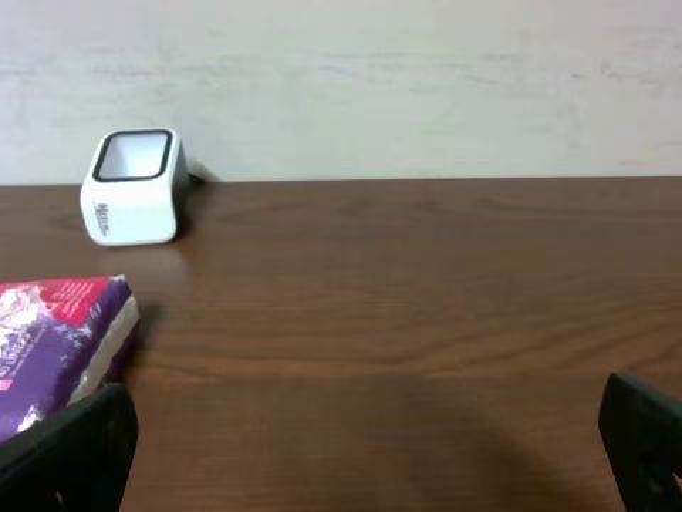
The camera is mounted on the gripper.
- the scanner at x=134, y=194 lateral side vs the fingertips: Left.
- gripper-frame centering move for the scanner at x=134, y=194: 22 cm to the left / 6 cm down.
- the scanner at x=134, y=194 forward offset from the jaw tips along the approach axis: 36 cm.
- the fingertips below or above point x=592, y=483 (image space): Above.
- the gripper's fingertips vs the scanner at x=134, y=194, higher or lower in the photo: Lower.
